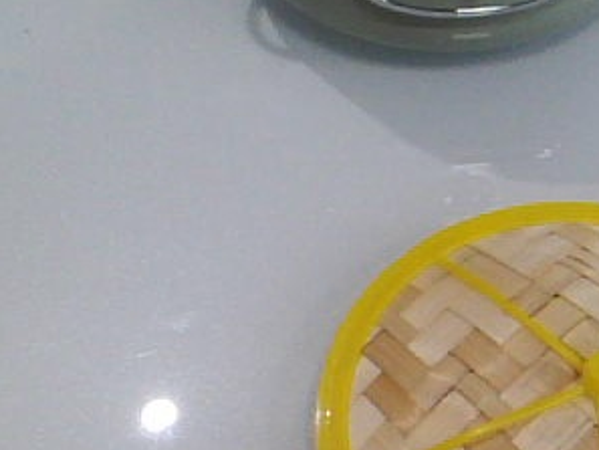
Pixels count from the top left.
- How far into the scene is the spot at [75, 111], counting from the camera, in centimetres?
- 54.5 cm.
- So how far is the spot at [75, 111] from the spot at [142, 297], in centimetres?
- 13.2 cm.
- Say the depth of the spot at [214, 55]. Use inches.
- 22.3 in.
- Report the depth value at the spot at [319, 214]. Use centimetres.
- 48.4 cm.
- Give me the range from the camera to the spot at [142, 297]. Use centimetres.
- 46.1 cm.
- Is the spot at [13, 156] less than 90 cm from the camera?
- Yes.
